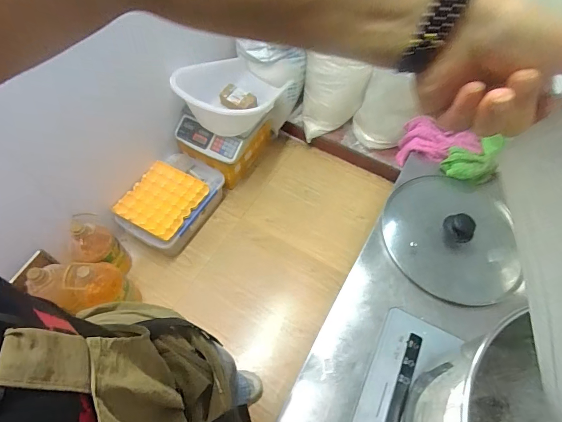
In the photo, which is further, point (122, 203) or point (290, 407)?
point (122, 203)

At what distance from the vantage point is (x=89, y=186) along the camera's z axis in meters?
1.40

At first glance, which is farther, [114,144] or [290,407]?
[114,144]

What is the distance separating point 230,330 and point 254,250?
1.124 feet

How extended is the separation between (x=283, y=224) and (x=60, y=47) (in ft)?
4.66

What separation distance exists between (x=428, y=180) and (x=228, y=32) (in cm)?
65.0

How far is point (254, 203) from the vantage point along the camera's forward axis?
1664 millimetres

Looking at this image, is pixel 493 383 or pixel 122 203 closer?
pixel 493 383

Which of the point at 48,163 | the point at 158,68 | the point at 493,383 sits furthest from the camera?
the point at 158,68

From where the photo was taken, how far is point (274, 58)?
147.9 centimetres

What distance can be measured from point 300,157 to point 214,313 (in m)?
0.84

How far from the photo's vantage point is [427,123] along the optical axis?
0.83m

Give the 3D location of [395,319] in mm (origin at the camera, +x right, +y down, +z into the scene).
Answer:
(185, 175, 581)

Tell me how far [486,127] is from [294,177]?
1512 mm

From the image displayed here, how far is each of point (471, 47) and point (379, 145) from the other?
5.051ft

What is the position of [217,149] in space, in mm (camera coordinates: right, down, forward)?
(-271, -262, 1486)

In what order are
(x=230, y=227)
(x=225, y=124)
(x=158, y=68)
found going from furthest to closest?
1. (x=230, y=227)
2. (x=225, y=124)
3. (x=158, y=68)

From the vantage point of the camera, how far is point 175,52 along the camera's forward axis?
3.969ft

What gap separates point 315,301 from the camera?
144.0cm

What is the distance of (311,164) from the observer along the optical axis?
176.0 cm

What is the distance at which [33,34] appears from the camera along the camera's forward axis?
21.8 centimetres

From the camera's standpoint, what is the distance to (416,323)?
581mm

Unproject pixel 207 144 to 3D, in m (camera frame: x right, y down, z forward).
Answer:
(-0.312, -0.283, 1.493)
